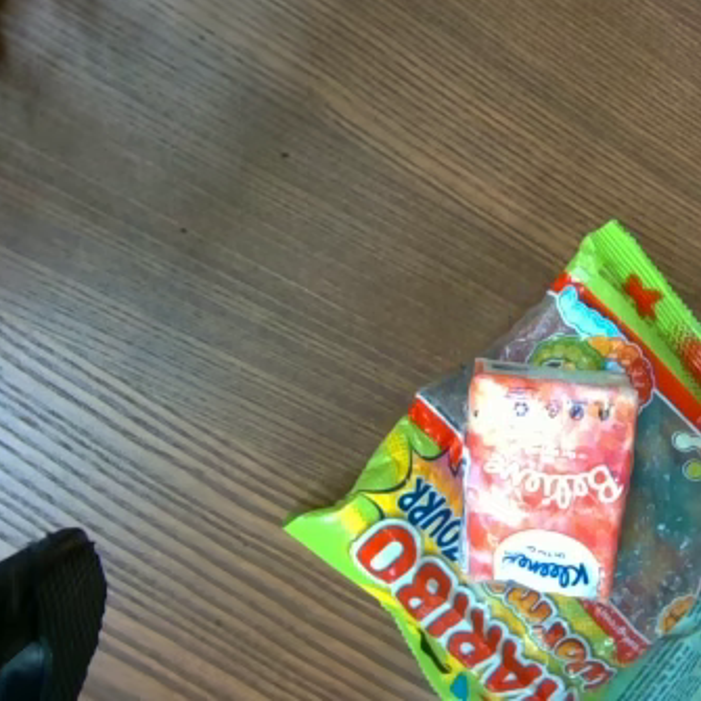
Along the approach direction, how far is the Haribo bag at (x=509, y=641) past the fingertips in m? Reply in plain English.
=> In the gripper's forward direction, the gap from the tips to the Haribo bag at (x=509, y=641) measures 0.102 meters.
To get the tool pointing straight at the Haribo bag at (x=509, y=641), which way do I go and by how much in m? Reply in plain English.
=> The alignment correction needed for the Haribo bag at (x=509, y=641) in the gripper's own frame is 0.025 meters to the right and 0.142 meters down.
